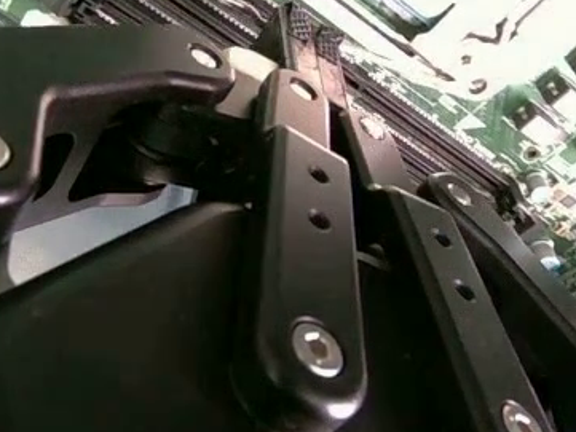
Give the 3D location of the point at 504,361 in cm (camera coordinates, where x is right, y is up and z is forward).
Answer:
(2.9, -2.0, 8.8)

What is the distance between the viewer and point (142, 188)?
4.54 inches

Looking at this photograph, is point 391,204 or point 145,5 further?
point 145,5

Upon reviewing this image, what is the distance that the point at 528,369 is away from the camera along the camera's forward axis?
0.366 feet

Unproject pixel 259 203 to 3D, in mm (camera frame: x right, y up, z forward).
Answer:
(-4, 2, 95)

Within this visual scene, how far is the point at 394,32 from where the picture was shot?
6.52 inches

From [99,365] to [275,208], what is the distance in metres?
0.035

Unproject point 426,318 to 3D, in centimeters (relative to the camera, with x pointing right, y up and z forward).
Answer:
(2.0, -1.4, 9.2)

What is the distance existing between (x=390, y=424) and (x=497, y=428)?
0.012m

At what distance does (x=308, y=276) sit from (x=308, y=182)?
0.072 ft

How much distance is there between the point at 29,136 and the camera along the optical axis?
0.259 ft

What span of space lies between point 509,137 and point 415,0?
5.9 cm

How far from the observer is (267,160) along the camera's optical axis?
0.332 ft

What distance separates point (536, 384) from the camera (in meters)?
0.110

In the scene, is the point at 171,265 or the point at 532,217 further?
the point at 532,217

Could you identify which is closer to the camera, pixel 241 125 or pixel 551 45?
pixel 241 125

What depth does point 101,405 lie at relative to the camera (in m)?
0.061

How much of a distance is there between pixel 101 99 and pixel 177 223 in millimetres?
25

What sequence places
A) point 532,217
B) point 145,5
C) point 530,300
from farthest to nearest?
point 532,217, point 145,5, point 530,300

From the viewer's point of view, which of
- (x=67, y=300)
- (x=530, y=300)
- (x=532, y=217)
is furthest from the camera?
(x=532, y=217)

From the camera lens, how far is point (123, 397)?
0.063 meters

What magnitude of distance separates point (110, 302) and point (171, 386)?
12mm

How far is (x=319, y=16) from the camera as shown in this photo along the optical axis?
166mm
